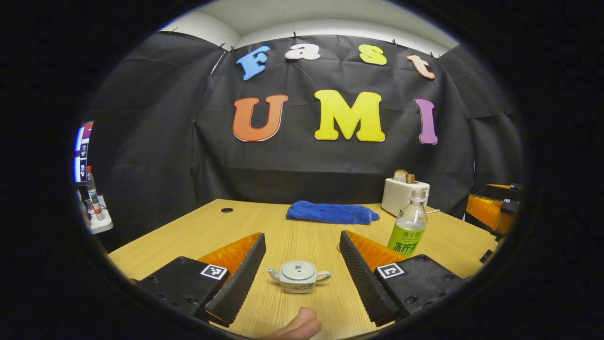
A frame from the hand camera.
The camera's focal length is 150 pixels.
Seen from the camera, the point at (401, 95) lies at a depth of 594 mm.
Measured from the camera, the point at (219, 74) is 728 mm away.
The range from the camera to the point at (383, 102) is 614 mm.
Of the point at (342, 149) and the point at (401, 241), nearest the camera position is the point at (401, 241).
